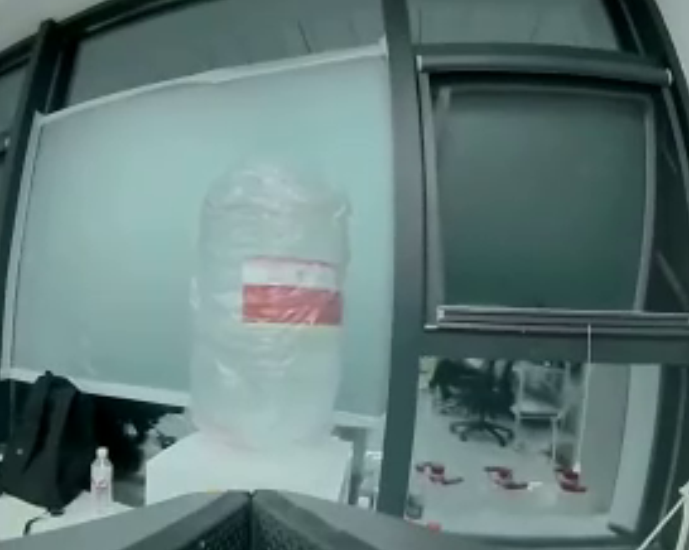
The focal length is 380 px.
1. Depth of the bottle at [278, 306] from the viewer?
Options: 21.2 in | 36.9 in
21.2 in
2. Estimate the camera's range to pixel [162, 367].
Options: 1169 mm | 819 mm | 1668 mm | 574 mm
1169 mm
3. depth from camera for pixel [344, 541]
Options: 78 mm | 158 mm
78 mm
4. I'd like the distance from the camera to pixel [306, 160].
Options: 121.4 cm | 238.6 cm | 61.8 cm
121.4 cm
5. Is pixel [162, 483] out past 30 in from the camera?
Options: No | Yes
No
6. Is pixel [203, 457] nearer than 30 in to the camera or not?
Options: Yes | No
Yes
